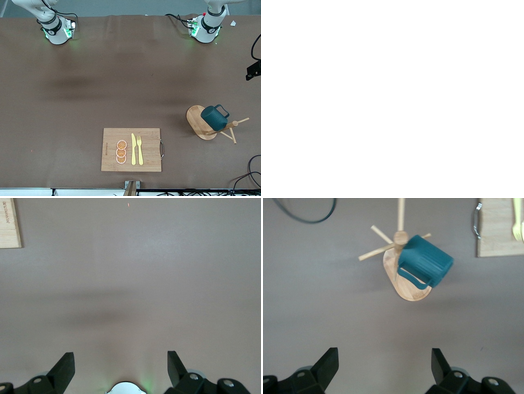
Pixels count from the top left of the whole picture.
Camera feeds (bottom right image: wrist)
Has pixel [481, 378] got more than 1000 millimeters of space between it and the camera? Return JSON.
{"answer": false}
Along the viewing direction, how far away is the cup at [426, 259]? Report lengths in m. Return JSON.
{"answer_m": 0.316}
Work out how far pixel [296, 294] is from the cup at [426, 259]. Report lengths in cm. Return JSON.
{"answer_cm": 50.0}
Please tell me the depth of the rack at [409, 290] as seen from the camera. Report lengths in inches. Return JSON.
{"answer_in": 22.5}
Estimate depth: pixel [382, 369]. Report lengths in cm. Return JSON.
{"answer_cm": 63.5}
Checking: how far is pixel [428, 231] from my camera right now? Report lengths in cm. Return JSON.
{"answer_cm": 54.8}
